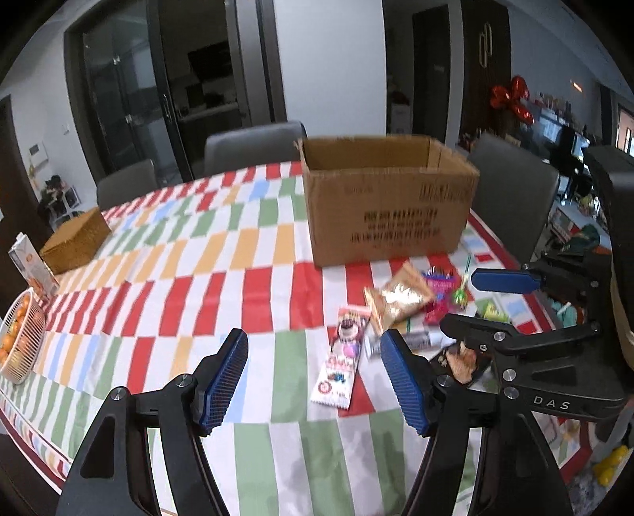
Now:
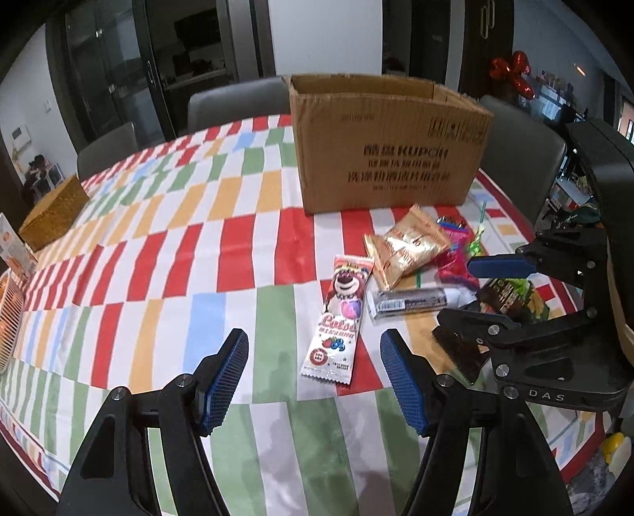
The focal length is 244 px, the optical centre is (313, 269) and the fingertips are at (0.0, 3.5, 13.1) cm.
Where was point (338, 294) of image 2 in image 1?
[340, 338]
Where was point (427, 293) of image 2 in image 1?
[414, 337]
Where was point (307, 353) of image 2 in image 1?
[315, 385]
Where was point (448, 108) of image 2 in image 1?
[436, 175]
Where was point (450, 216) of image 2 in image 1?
[440, 266]
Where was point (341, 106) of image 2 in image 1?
[344, 182]
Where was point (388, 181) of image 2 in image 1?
[385, 239]
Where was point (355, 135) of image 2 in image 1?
[357, 205]
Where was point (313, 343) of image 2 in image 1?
[320, 377]
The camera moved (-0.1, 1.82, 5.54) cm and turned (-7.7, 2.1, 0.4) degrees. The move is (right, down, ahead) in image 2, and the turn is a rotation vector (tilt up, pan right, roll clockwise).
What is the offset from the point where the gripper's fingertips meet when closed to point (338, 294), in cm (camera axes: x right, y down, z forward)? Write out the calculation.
In image 1: (340, 338)
Lens distortion: small
With the camera's turn undone = (340, 338) rotated by (7.7, -2.1, -0.4) degrees = (331, 303)
Shift in y = 303 - 294 = 9 px, too small to triangulate
Depth ≈ 21.5 cm
Right of the camera = (x - centre x) * depth / focal length = (338 - 313) * 21.5 / 244 = 2.2 cm
Down from the camera = (y - centre y) * depth / focal length = (294 - 269) * 21.5 / 244 = 2.2 cm
From the fingertips = (right, down, depth) - fingertips = (2.2, 2.2, 21.5) - (0.0, 3.5, 13.1) = (2.2, -1.3, 8.4) cm
Would the fingertips close on that exact spot? no
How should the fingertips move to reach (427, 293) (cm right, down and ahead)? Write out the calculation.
In image 1: (414, 337)
Lens distortion: too large to triangulate
Depth ≈ 20.4 cm
Right of the camera ≈ 10.3 cm
Down from the camera ≈ 2.1 cm
From the fingertips = (right, down, depth) - fingertips = (10.3, 2.1, 20.4) - (0.0, 3.5, 13.1) = (10.3, -1.4, 7.3) cm
Would the fingertips close on that exact spot? no
